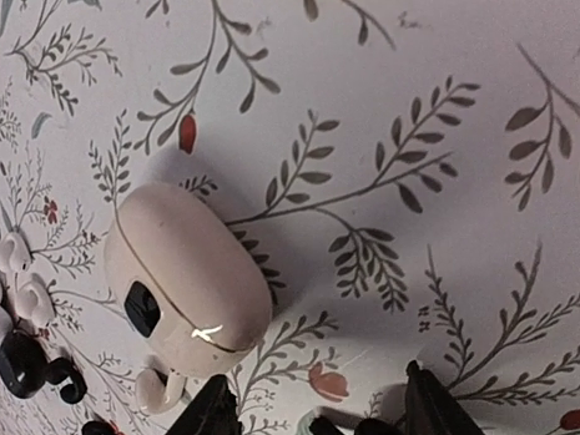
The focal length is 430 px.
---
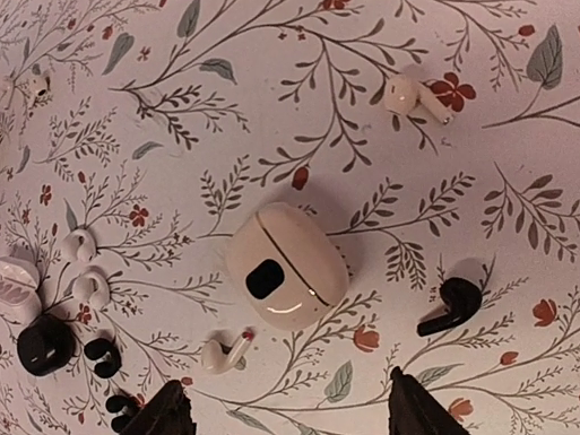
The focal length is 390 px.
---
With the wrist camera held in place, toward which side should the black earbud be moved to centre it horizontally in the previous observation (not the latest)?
right
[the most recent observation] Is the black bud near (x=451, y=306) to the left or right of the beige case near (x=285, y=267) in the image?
right
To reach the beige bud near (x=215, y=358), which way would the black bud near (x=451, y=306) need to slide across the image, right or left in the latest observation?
left
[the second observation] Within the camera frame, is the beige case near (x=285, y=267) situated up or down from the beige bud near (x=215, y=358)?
up
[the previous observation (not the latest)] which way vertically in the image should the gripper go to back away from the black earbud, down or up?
up
